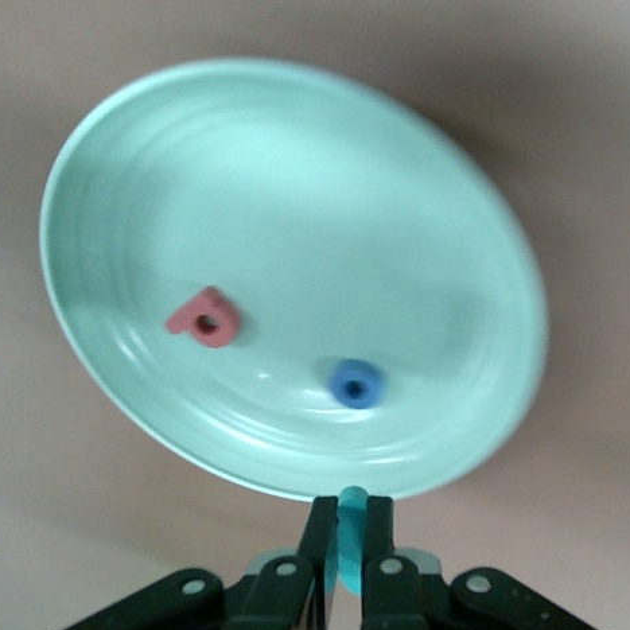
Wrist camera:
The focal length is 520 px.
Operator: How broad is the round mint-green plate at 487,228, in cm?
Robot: about 19.3 centimetres
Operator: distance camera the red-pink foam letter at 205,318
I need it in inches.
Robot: about 9.2 inches
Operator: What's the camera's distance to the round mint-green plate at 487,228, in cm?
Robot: about 17.8 centimetres
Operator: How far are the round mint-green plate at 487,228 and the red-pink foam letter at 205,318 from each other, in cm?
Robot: about 13.1 centimetres
